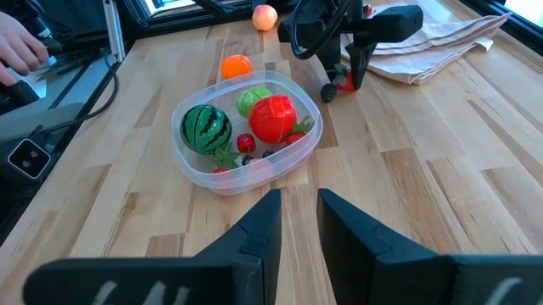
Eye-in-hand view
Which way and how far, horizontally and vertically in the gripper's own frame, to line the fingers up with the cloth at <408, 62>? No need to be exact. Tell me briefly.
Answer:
Go 19 centimeters right and 4 centimeters up.
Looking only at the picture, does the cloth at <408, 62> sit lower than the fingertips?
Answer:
No.
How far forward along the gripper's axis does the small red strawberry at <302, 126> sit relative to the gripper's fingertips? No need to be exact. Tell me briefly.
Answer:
Around 21 centimeters to go.
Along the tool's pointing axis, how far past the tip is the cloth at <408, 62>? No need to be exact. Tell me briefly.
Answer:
That'd be 35 centimeters.
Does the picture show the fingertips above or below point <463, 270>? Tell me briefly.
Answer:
In the picture, the fingertips are above point <463, 270>.
